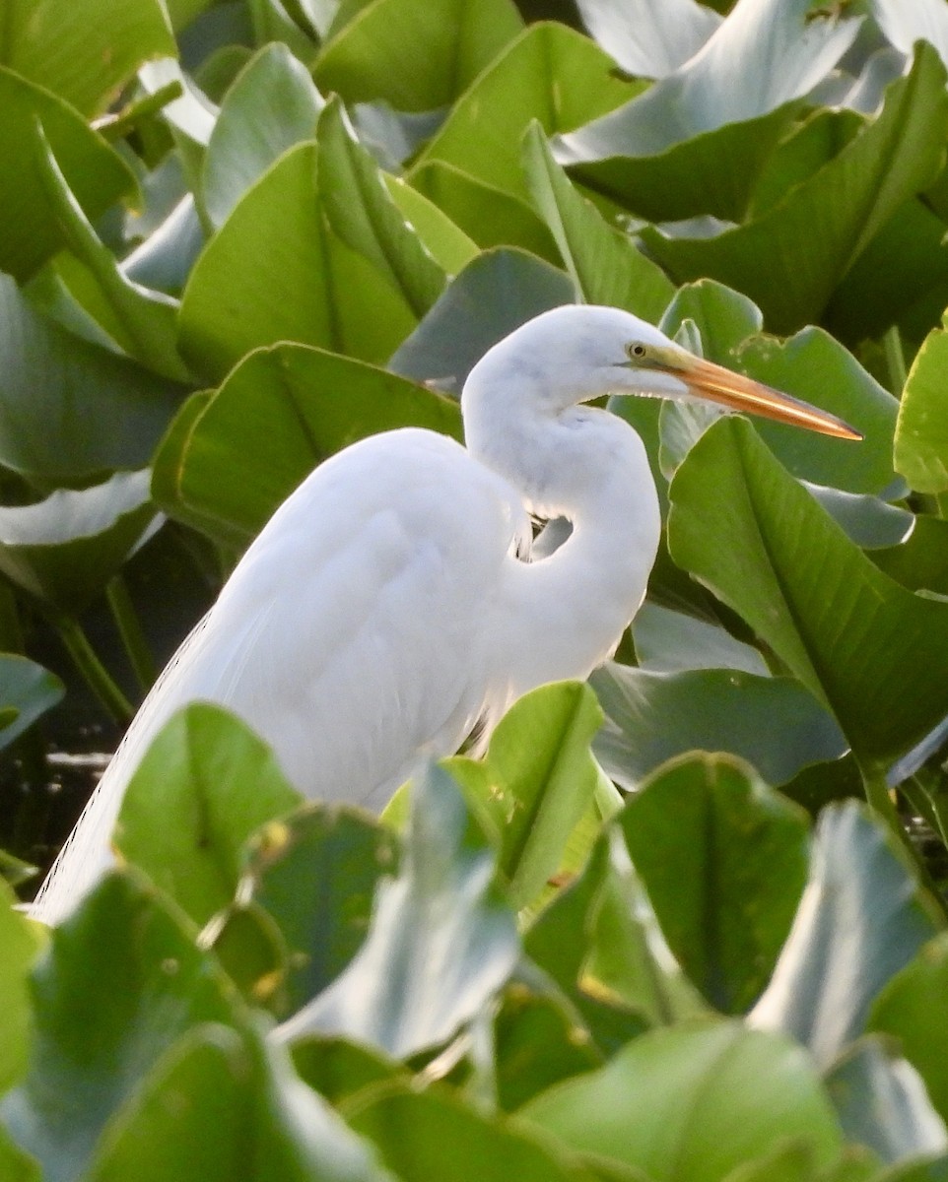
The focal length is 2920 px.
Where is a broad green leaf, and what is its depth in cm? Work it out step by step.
Location: (279, 433)
Edge pixels: (154, 489), (404, 379)
Size in pixels = √((404 − 154)² + (489 − 379)²) = 273 px
Real size ≈ 16.0 cm
Depth = focal length × real size / size in pixels = 2920 × 16.0 / 273 = 171.1 cm
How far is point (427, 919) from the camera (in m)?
1.027
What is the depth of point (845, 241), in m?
1.818
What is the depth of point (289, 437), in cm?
172.6
